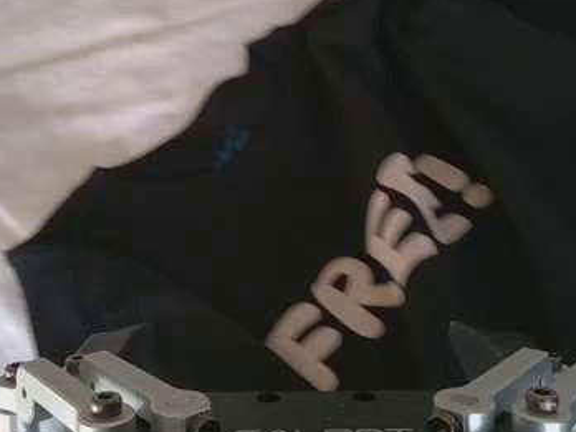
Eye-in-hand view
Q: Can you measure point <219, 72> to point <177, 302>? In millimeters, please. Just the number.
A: 227
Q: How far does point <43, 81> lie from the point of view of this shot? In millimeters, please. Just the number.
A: 628
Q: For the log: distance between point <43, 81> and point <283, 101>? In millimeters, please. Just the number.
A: 300
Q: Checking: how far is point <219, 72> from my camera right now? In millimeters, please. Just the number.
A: 513
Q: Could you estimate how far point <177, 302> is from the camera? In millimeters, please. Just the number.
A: 354
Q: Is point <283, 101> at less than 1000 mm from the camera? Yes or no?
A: yes
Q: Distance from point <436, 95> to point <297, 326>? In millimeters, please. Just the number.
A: 163
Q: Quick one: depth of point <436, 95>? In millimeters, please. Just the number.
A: 389
